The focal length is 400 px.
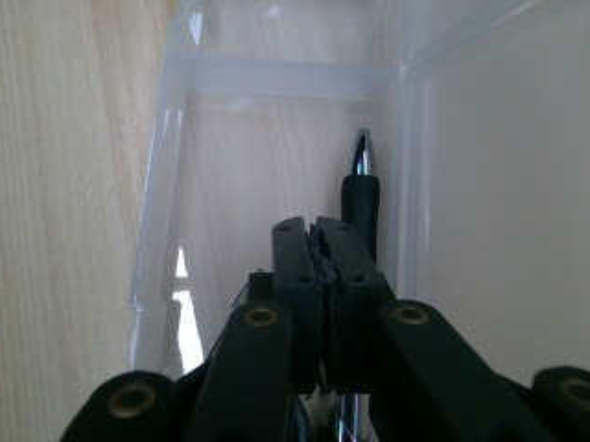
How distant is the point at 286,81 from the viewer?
138 millimetres

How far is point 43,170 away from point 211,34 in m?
0.075

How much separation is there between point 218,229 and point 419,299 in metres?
0.067

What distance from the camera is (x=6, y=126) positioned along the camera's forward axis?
13.3 cm

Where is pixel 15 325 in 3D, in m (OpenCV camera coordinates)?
(-0.089, 0.033, 0.123)

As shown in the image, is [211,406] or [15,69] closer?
[211,406]

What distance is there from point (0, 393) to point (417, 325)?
129 mm

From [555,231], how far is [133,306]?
0.137 meters

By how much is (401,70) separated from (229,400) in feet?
0.408

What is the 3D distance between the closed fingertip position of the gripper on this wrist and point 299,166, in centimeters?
3.2

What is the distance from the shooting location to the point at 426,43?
5.57 inches

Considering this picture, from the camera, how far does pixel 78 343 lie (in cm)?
12.3

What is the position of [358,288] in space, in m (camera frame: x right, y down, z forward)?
(0.012, 0.012, 0.075)

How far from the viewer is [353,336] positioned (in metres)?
0.076

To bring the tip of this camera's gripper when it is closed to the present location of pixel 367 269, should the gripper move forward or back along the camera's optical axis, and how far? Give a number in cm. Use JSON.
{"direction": "back", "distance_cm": 3.3}

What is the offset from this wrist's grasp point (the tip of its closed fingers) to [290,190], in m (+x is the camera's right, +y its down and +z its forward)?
(-0.005, -0.016, 0.019)

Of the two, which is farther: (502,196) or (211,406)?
(502,196)

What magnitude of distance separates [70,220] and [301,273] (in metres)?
0.091

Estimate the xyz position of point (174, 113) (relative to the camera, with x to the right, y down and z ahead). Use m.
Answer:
(-0.041, -0.037, 0.135)

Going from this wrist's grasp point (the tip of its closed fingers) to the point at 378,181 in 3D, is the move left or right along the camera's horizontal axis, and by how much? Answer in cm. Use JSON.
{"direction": "right", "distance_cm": 2.3}

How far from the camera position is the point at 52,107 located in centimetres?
13.5

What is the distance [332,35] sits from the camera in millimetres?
141

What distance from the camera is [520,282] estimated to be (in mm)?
129

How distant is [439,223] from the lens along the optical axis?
132mm

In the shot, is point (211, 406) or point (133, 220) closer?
point (211, 406)
